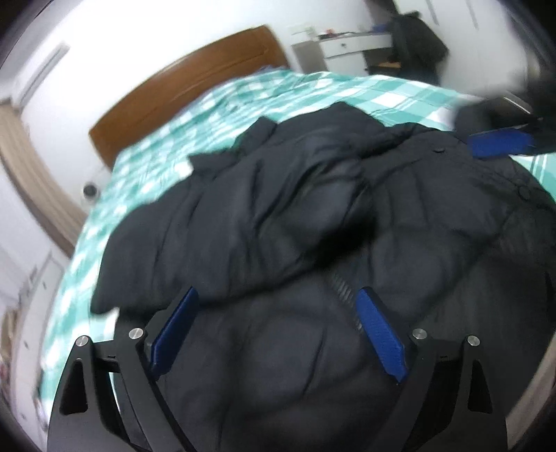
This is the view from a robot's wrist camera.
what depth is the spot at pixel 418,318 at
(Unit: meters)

0.095 m

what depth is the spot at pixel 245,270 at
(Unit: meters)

0.156 m

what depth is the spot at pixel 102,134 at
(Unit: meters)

1.242 m

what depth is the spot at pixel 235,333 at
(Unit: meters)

0.140 m

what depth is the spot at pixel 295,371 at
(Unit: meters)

0.106 m

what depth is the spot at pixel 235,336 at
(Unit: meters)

0.138 m

